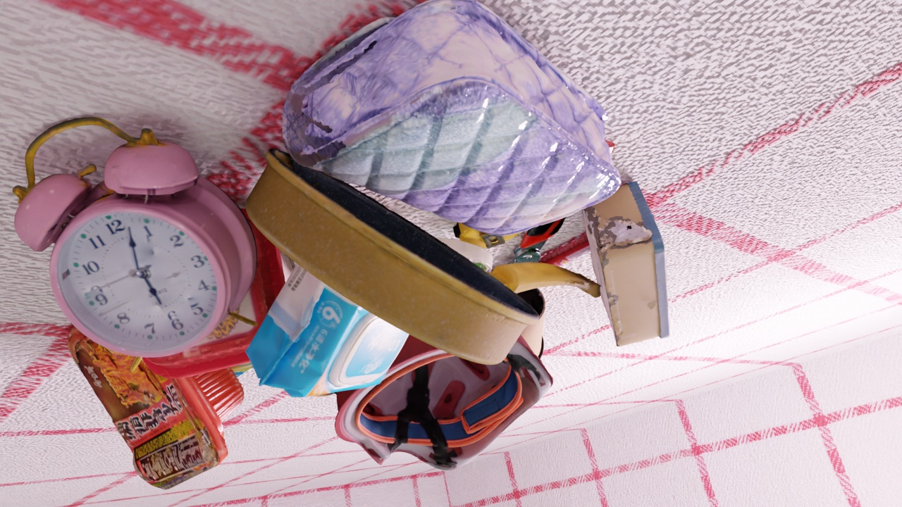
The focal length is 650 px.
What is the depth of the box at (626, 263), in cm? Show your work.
Endpoints: (621, 184), (652, 338)
Real span ≈ 15.4 cm
Span in pixels = √((652 - 621)² + (338 - 184)²) = 157 px
Distance from the camera = focal length × real span / span in pixels = 650 × 15.4 / 157 = 63.8 cm
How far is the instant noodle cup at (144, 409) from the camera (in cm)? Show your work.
Endpoints: (68, 349), (243, 393)
Real span ≈ 17.3 cm
Span in pixels = √((243 - 68)² + (393 - 349)²) = 180 px
Distance from the camera = focal length × real span / span in pixels = 650 × 17.3 / 180 = 62.5 cm
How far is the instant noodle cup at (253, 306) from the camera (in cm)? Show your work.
Endpoints: (270, 241), (164, 377)
Real span ≈ 14.0 cm
Span in pixels = √((270 - 164)² + (377 - 241)²) = 172 px
Distance from the camera = focal length × real span / span in pixels = 650 × 14.0 / 172 = 52.9 cm
